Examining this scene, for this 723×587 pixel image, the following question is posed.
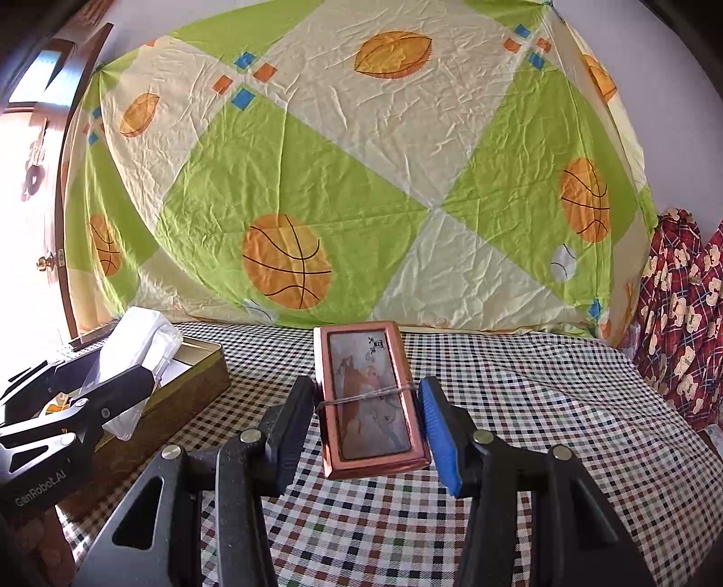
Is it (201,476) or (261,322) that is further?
(261,322)

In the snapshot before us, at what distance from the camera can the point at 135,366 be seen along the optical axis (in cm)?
10.6

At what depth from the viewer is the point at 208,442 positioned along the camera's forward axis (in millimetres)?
213

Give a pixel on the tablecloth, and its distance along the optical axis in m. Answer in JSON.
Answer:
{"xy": [542, 406], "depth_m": 0.258}

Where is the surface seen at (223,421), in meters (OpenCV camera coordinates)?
(-0.148, 0.115, 0.246)

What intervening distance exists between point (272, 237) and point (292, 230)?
0.04 metres

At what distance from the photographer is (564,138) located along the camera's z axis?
33.1cm

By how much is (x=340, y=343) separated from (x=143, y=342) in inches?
4.39

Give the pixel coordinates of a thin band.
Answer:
[365, 396]

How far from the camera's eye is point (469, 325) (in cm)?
44.6

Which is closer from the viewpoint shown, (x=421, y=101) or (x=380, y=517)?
(x=380, y=517)

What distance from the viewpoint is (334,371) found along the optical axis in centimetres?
11.8

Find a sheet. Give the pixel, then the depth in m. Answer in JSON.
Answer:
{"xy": [352, 171], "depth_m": 0.387}

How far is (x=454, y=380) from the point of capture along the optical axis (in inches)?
12.96

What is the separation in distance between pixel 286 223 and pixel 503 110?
418 mm

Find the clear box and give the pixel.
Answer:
(140, 356)

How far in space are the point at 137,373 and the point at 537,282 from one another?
0.52m

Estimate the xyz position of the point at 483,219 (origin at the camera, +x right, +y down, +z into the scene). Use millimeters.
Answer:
(187, -145, 393)

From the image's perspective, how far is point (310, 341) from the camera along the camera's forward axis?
0.45 metres

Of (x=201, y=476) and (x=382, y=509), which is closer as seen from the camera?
(x=201, y=476)

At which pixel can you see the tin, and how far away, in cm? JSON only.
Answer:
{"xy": [180, 393], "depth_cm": 22.9}

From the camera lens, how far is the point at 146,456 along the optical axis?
172 mm
